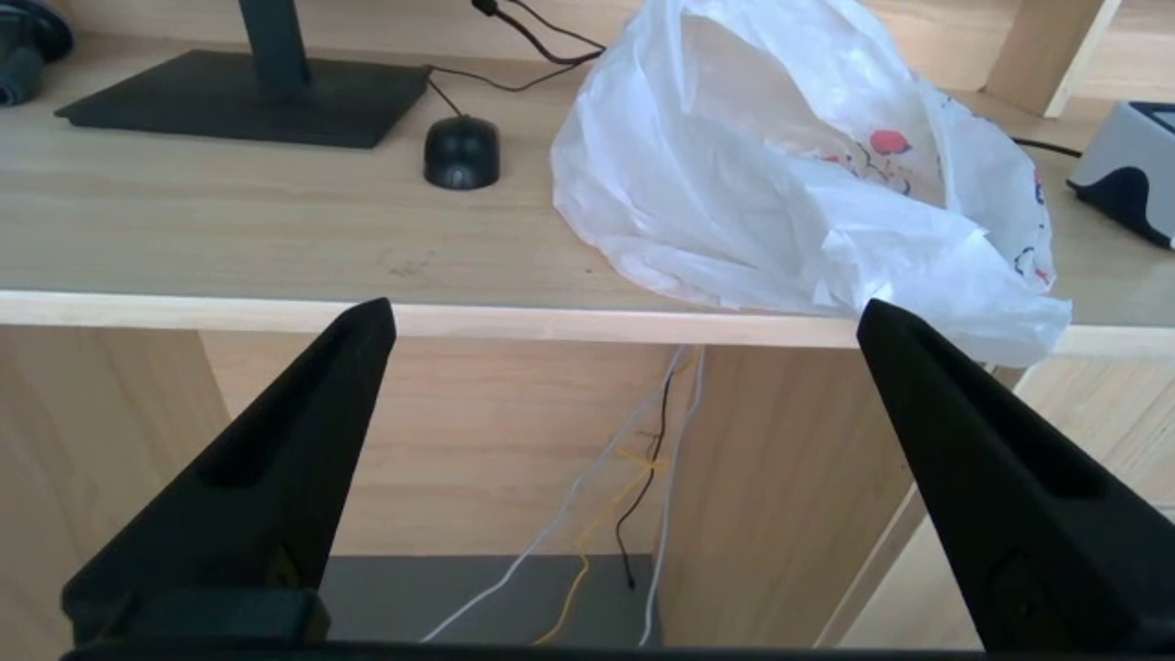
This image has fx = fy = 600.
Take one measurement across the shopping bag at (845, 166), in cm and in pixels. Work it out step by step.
Physical size ≈ 28.8 cm
Edges: (572, 111), (1045, 207)
Size in pixels = √((1045 - 572)² + (207 - 111)²) = 483 px
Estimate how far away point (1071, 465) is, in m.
0.086
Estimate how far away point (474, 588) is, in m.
1.174
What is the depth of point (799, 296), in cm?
29.1
